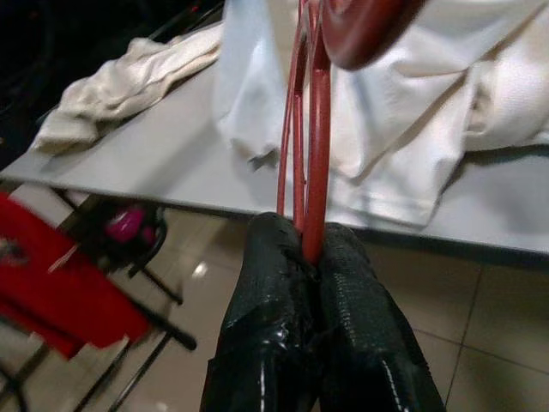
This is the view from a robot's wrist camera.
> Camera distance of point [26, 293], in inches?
34.5in.
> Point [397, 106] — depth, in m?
0.212m.
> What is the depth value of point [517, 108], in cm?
17.0cm.
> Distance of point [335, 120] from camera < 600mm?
Yes.
